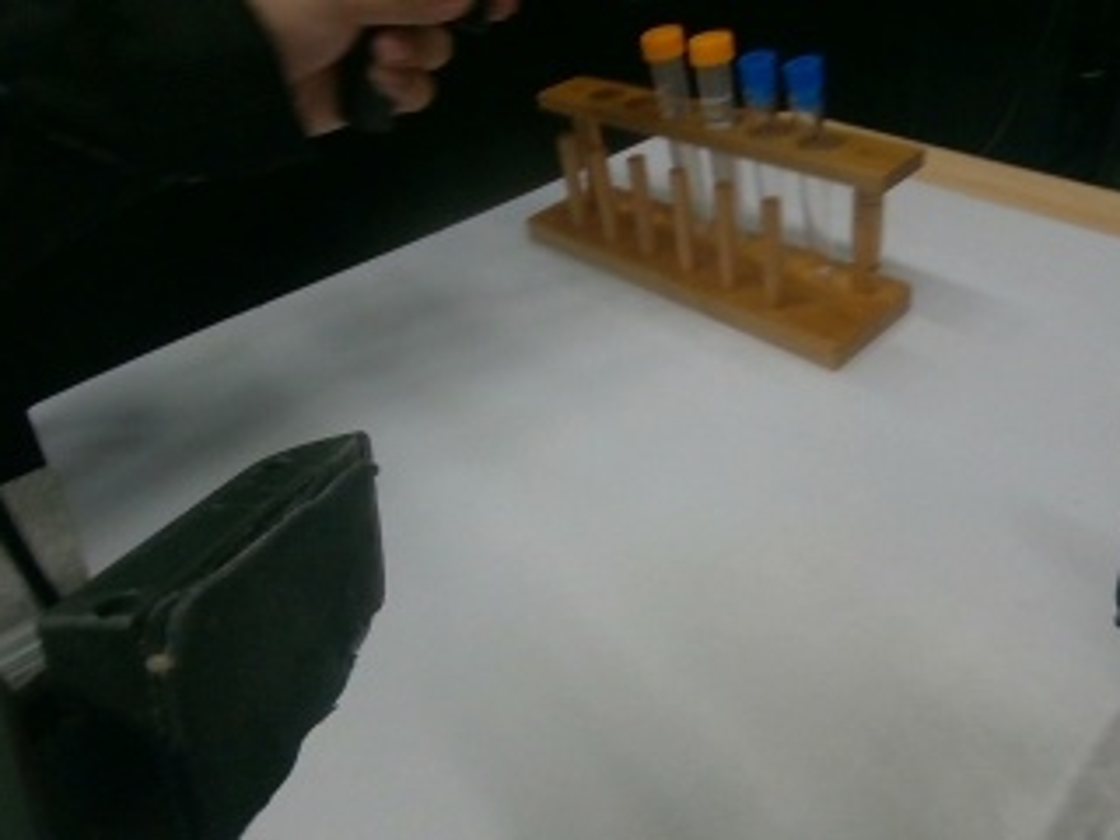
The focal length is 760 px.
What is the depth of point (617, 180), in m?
0.53
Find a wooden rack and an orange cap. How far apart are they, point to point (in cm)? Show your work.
Wooden rack: at (813, 302), depth: about 38.1 cm
Orange cap: at (663, 36), depth: about 38.0 cm
Difference in the image plane: about 15.4 cm
Depth difference = 38.1 - 38.0 = 0.1 cm
Distance = sqrt(difference in the image plane^2 + depth difference^2) = sqrt(15.4^2 + 0.1^2) = 15.4 cm
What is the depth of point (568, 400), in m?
0.36
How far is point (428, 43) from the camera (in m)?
0.33
